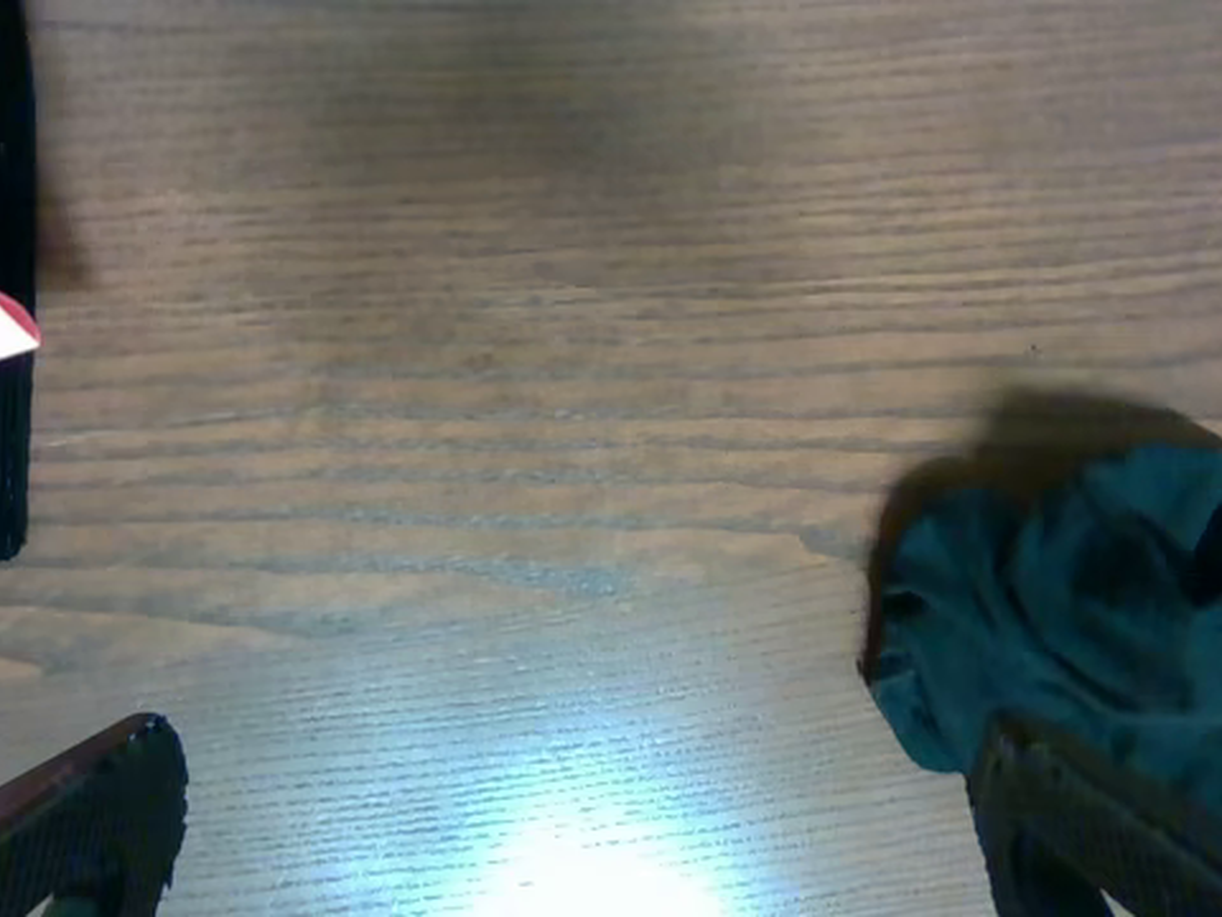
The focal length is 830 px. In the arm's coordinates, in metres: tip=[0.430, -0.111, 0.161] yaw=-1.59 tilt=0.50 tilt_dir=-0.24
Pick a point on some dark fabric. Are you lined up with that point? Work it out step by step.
Dark fabric: at (1141, 612)
Where the gripper would land: (493, 584)
Gap right in the picture ≈ 0.199 m
Gap up in the picture ≈ -0.005 m
Picture right, in the arm's axes = (cos(yaw), sin(yaw)) = (cos(-1.59), sin(-1.59)) = (-0.019, -1.000)
Picture up, in the arm's axes = (-sin(yaw), cos(yaw)) = (1.000, -0.019)
Move = gap right × picture right + gap up × picture up = 0.199 × (-0.019, -1.000) + (-0.005) × (1.000, -0.019) = (-0.009, -0.199) m
New position = tip + move = (0.430, -0.111) + (-0.009, -0.199) = (0.421, -0.310) m
Distance to move = √((-0.009)² + (-0.199)²) = 0.199 m
Lined up (within 0.02 m)? 0.199 ≥ 0.02, so no
